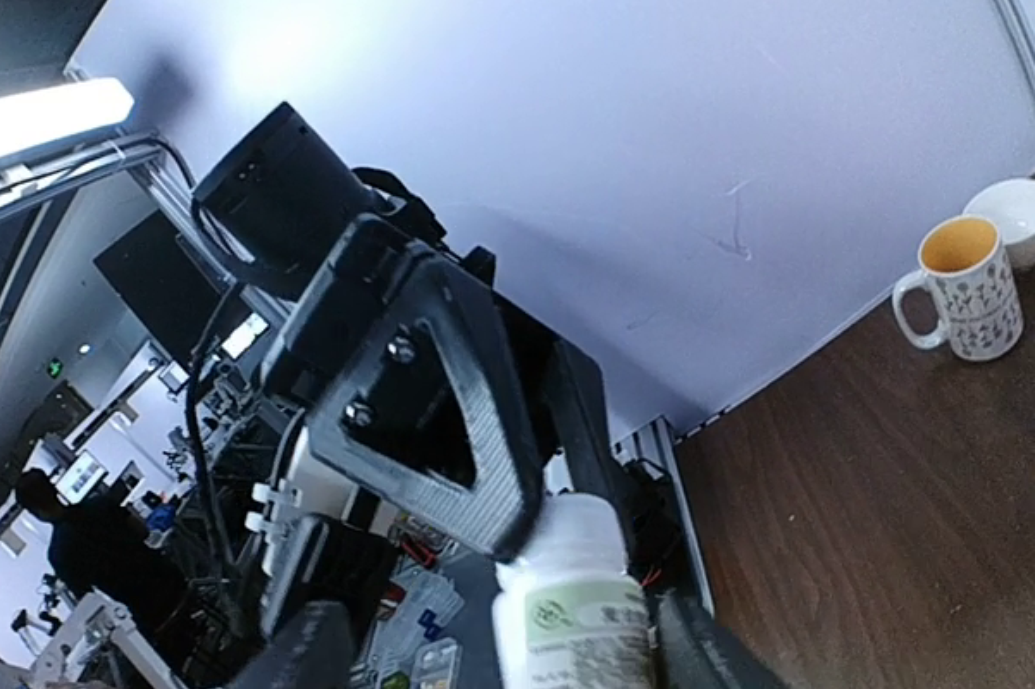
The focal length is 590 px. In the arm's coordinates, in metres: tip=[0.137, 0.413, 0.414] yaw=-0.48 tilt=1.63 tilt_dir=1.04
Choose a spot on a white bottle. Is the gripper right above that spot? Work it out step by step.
White bottle: at (570, 615)
Where the gripper would land: (503, 633)
Error right in the image: about 0.013 m
Error up in the image: about -0.002 m
Image right, in the arm's axes = (cos(yaw), sin(yaw)) = (cos(-0.48), sin(-0.48)) = (0.887, -0.462)
Image up, in the arm's axes = (-sin(yaw), cos(yaw)) = (0.462, 0.887)
Move = error right * image right + error up * image up = 0.013 * (0.887, -0.462) + (-0.002) * (0.462, 0.887) = (0.011, -0.008) m
Goal = tip + move = (0.137, 0.413) + (0.011, -0.008) = (0.148, 0.405) m
Distance to move = sqrt(0.011^2 + (-0.008)^2) = 0.014 m
Lined up (within 0.02 m)? 0.014 < 0.02, so yes
